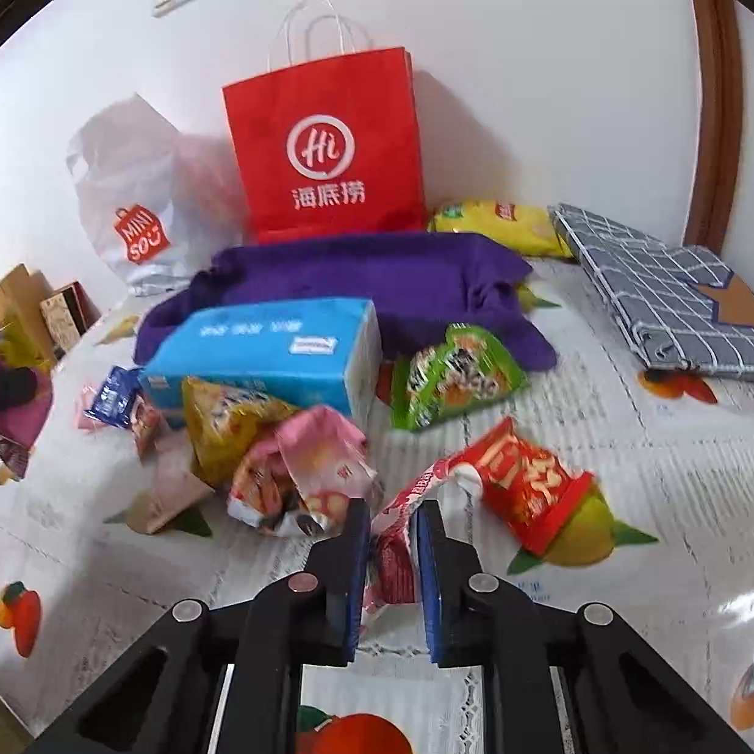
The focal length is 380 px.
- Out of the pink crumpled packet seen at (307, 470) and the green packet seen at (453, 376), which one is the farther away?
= green packet
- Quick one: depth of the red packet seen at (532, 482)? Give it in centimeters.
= 17.6
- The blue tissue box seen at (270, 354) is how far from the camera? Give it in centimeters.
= 20.8
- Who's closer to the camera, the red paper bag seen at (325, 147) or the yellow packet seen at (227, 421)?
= yellow packet
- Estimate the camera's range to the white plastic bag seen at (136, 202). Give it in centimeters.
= 35.4
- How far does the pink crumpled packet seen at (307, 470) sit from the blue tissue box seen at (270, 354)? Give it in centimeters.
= 8.2
